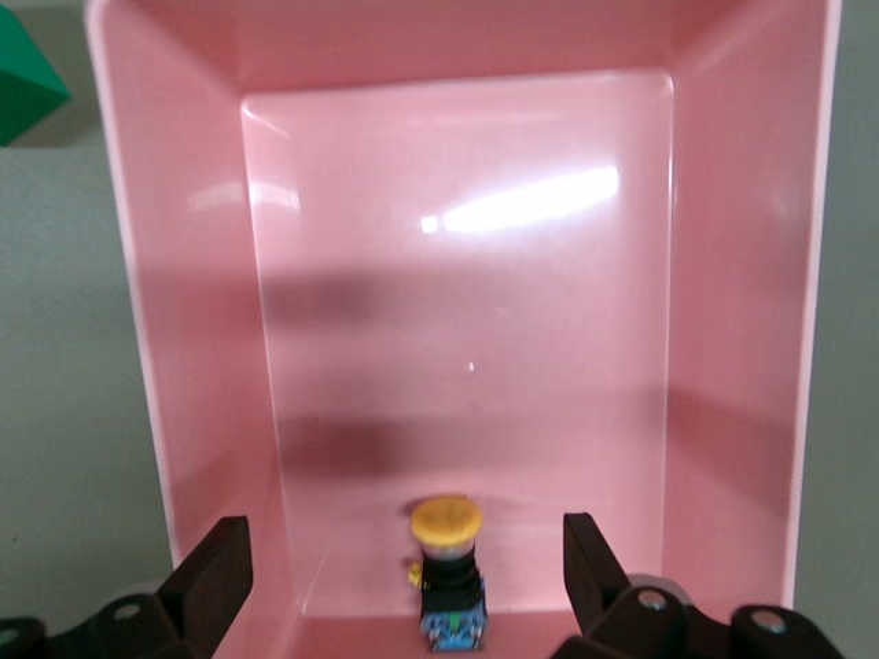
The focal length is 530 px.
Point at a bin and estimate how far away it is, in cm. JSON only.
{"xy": [179, 343], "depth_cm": 21.9}
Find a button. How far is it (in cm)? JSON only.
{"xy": [449, 566], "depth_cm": 28.8}
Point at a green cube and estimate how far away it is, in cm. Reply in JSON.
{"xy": [26, 89], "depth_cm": 24.9}
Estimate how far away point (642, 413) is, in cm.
29.5
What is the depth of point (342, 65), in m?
0.24
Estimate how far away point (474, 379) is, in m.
0.29
